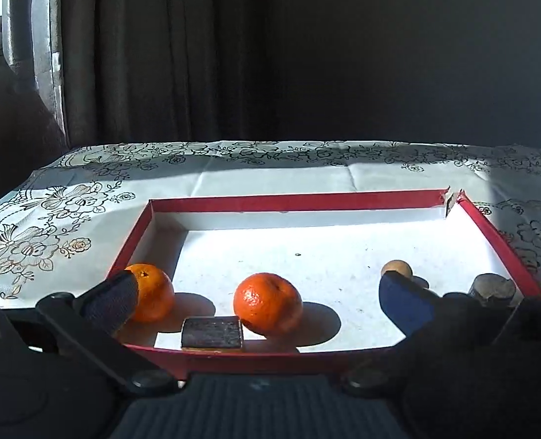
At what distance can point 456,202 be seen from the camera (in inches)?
13.89

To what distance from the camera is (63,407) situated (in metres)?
0.049

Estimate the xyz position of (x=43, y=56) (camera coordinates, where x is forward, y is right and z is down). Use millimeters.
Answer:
(550, -434, -301)

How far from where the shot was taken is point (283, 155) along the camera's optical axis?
558mm

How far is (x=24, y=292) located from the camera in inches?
10.35

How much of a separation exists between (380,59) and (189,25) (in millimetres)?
667

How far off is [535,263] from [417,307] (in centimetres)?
28.5

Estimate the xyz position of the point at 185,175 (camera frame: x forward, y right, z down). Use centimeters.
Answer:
(48.2, -11.5, -5.8)

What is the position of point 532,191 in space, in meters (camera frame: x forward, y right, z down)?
(0.435, 0.384, -0.030)

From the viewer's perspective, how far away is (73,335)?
75 millimetres

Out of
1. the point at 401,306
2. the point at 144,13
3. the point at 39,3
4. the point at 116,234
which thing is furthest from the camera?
the point at 144,13

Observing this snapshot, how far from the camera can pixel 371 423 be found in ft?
0.171

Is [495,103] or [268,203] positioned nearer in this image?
[268,203]

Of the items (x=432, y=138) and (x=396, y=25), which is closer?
(x=396, y=25)

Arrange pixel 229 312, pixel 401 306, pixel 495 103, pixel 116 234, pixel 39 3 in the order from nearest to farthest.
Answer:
pixel 401 306
pixel 229 312
pixel 116 234
pixel 39 3
pixel 495 103

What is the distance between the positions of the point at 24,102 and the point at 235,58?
0.696 metres

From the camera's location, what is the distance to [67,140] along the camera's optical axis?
61.9 centimetres

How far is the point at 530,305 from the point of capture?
0.081 m

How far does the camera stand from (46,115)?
1.968 feet

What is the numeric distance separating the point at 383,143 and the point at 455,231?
30.3 centimetres

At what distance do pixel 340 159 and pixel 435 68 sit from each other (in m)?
0.822

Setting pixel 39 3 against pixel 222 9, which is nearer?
pixel 39 3

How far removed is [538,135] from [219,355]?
4.494ft
